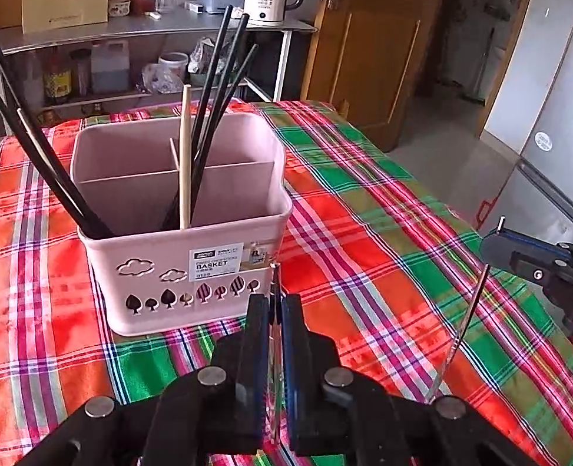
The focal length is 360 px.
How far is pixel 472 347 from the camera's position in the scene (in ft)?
1.031

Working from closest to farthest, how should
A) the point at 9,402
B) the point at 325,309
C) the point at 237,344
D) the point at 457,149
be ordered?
the point at 237,344
the point at 9,402
the point at 325,309
the point at 457,149

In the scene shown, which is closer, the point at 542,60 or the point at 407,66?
the point at 407,66

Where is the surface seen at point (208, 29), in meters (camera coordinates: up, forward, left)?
(0.644, 1.003, 0.248)

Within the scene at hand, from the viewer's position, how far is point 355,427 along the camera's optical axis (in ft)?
0.217

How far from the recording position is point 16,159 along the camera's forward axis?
394 millimetres

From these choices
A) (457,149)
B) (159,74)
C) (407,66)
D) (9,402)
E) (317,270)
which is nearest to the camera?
(9,402)

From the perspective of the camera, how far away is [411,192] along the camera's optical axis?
489mm

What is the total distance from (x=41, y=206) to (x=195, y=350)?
9.94 inches

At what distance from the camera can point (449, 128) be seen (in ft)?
8.701

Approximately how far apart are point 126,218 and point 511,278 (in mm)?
431

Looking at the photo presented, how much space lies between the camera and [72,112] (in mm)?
1256

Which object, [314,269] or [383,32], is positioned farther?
[383,32]

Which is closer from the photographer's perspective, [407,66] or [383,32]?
[383,32]

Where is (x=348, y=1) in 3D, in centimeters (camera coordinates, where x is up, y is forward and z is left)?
(89.5, 118.7, -25.1)

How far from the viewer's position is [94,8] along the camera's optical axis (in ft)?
3.005

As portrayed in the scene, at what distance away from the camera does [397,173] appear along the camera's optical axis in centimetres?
53.1

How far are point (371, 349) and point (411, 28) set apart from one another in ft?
5.597

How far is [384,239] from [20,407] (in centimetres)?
39.7

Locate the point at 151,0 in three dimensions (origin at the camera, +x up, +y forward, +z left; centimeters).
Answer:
(90.9, 113.8, 53.0)

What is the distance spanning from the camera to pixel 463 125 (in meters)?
2.786

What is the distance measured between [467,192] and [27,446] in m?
2.218

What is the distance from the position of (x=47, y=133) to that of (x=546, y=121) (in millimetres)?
1159
